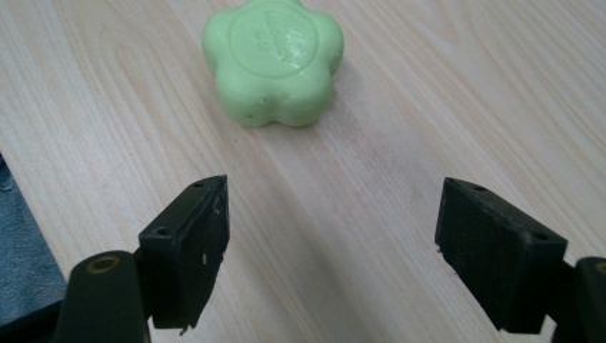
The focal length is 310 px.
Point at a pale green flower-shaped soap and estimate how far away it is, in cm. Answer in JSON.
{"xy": [272, 42], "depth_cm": 13.3}
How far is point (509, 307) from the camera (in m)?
0.068
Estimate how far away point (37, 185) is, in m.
0.146
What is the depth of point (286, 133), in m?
0.162
